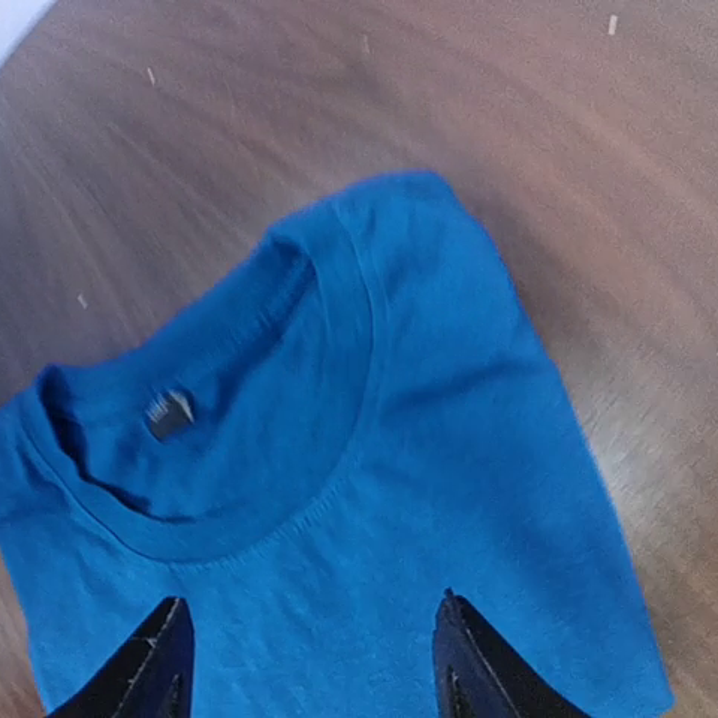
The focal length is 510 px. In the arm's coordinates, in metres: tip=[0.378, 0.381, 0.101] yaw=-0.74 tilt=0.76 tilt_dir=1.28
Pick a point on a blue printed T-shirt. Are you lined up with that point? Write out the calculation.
Blue printed T-shirt: pixel (382, 452)
Where the gripper would land if lowered vertically: (397, 571)
Gap right in the picture ≈ -0.003 m
Gap up in the picture ≈ 0.040 m
Picture right, in the arm's axes = (cos(yaw), sin(yaw)) = (cos(-0.74), sin(-0.74)) = (0.738, -0.674)
Picture up, in the arm's axes = (-sin(yaw), cos(yaw)) = (0.674, 0.738)
Move = gap right × picture right + gap up × picture up = -0.003 × (0.738, -0.674) + 0.040 × (0.674, 0.738) = (0.025, 0.032) m
Goal = tip + move = (0.378, 0.381) + (0.025, 0.032) = (0.403, 0.413) m
Distance to move = √(0.025² + 0.032²) = 0.041 m
Lined up (within 0.02 m)? 0.041 ≥ 0.02, so no
